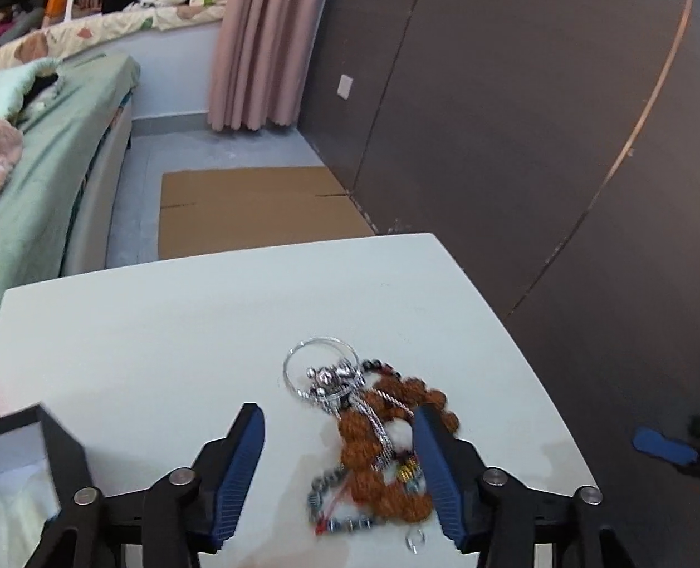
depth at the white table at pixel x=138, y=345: 7.8 inches
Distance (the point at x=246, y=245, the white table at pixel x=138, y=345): 31.0 inches
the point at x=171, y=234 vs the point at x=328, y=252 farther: the point at x=171, y=234
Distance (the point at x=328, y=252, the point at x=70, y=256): 18.1 inches
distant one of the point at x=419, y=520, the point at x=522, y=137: the point at x=522, y=137
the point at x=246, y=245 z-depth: 37.6 inches
